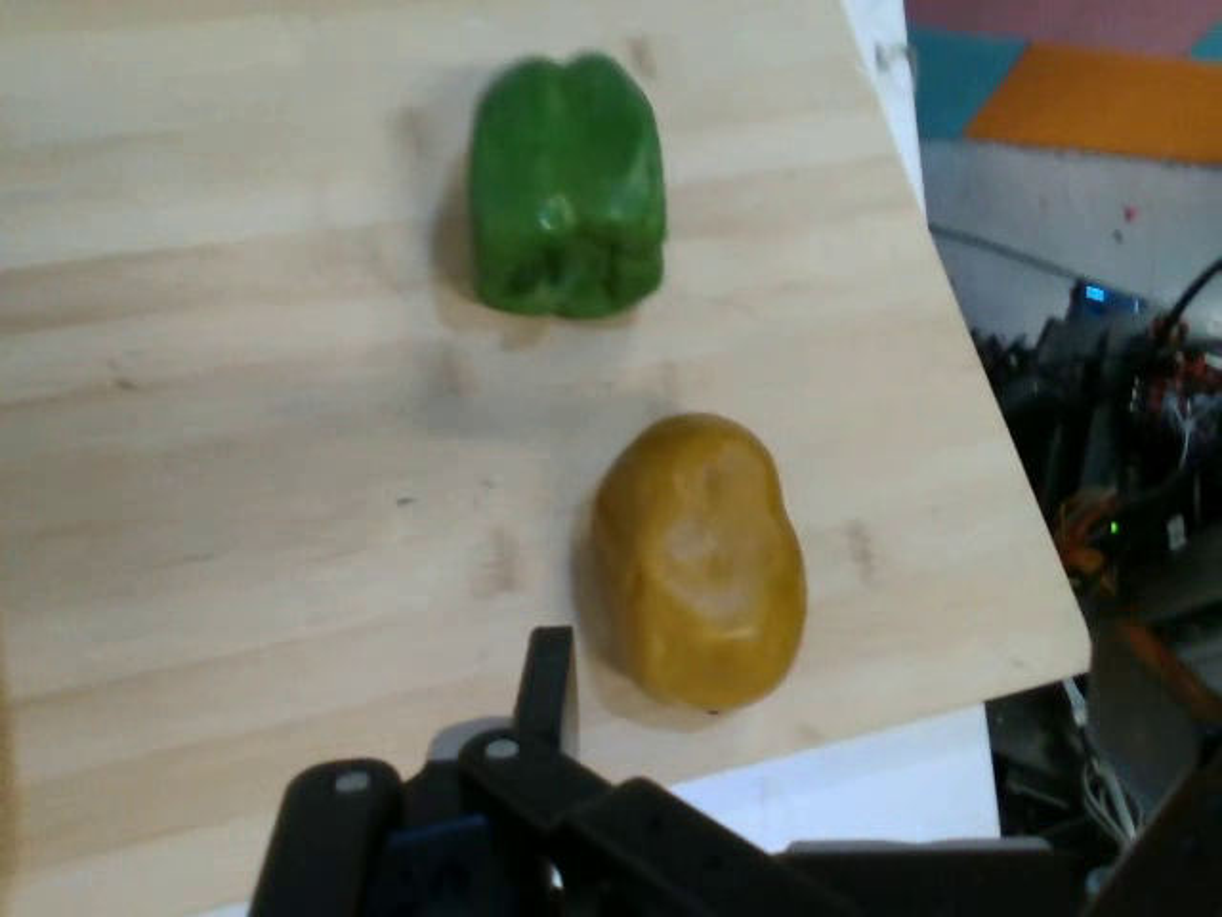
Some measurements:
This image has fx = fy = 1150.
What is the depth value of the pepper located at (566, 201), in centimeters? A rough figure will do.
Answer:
37 cm
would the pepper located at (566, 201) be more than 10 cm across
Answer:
No
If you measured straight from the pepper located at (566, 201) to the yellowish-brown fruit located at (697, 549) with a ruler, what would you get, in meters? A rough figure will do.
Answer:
0.12 m
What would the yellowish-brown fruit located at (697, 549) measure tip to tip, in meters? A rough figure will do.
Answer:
0.09 m
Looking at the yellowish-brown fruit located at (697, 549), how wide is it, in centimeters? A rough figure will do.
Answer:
6 cm
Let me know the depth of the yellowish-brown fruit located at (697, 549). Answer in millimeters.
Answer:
343 mm
